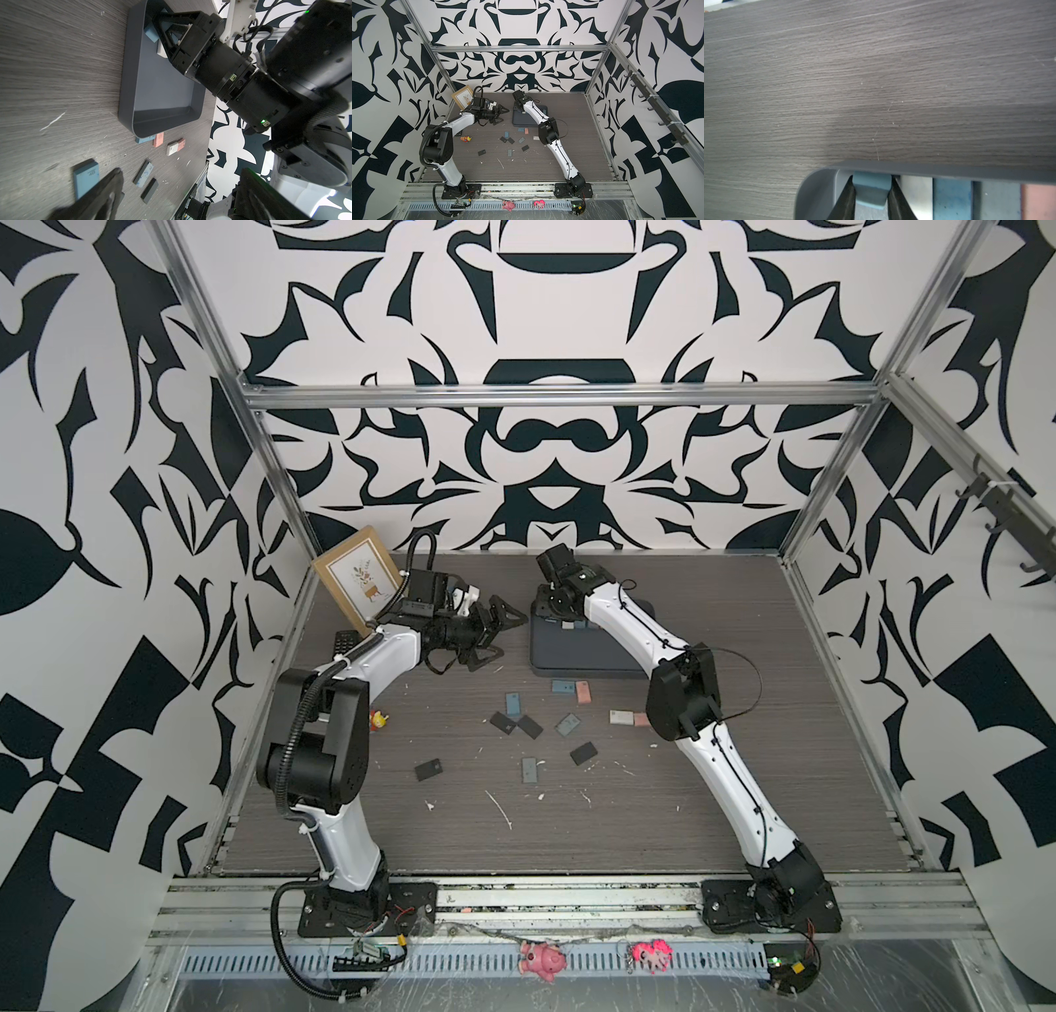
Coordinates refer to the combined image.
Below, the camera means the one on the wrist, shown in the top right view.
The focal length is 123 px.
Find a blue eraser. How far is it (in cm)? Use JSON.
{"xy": [870, 193], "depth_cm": 7.9}
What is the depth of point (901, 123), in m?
0.115
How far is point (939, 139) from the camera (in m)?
0.107
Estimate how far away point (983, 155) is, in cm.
10.1
